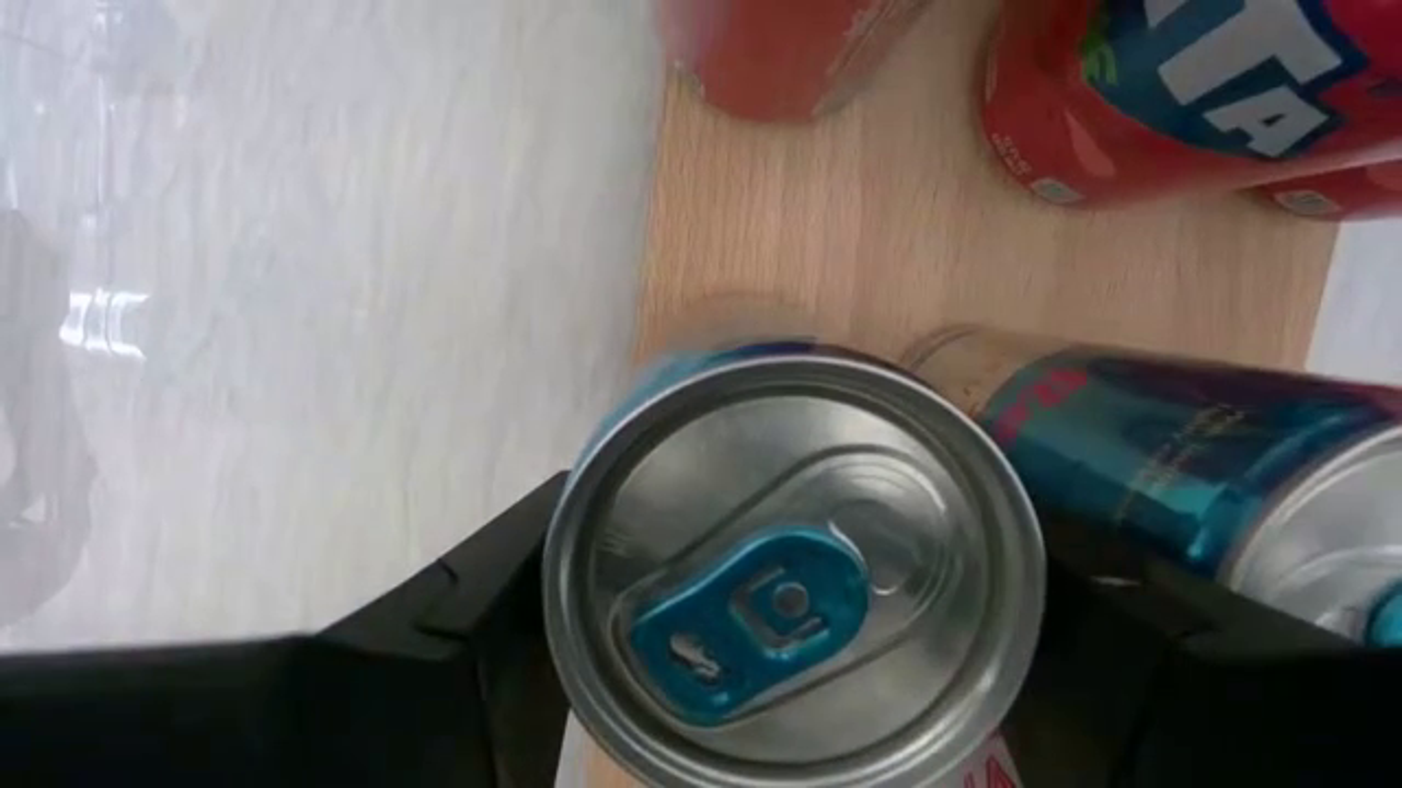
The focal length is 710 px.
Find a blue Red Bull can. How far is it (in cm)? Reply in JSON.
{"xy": [1230, 462], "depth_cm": 8.3}
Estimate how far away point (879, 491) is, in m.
0.073
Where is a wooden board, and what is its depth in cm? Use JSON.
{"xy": [855, 215], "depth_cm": 19.5}
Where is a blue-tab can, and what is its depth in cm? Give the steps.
Position in the image: (796, 561)
Opposite edges: (546, 563), (1043, 563)
Span in pixels = 1043 - 546 = 497 px
True span: about 5.1 cm
Distance = focal length * true span / span in pixels = 710 * 5.1 / 497 = 7.3 cm
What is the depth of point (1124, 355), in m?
0.125
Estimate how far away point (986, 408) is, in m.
0.139
